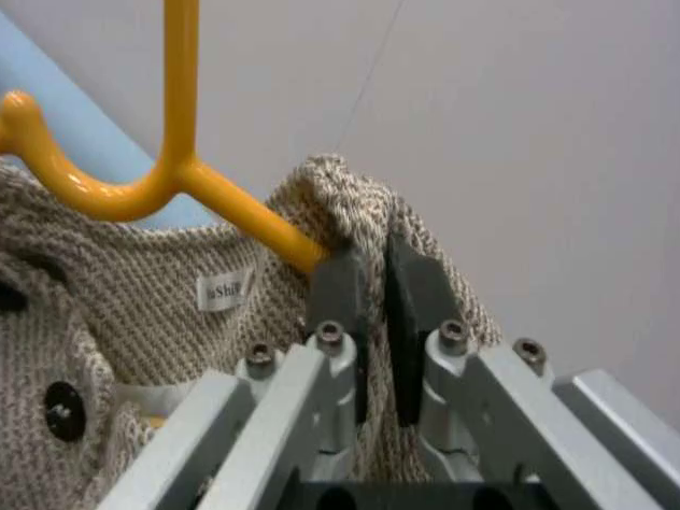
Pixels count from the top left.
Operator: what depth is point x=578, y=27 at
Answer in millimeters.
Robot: Around 447 millimeters.
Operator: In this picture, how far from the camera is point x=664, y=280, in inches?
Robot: Around 18.2 inches.
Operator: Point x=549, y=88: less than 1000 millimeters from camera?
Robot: Yes.
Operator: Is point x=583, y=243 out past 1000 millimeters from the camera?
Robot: No.
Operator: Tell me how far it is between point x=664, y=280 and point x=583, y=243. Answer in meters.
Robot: Around 0.101 meters.
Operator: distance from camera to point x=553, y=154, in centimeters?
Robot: Around 48.3 centimeters.
